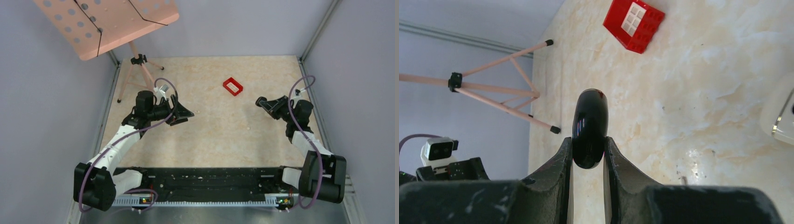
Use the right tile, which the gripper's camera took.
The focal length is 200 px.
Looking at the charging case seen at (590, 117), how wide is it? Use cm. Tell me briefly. The breadth of the charging case seen at (590, 117) is about 2.2 cm.
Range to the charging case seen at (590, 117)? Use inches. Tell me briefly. The camera is separated from the charging case seen at (590, 117) by 5.0 in.
